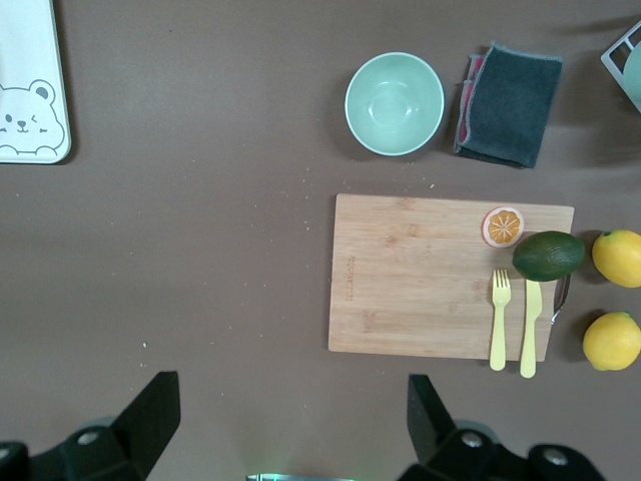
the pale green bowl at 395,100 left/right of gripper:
Right.
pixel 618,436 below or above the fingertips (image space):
Below.
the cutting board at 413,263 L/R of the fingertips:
Right.
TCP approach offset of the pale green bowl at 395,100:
36.4 centimeters.
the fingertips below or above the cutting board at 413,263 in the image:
Below.
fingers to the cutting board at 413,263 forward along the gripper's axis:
38.8 centimeters.
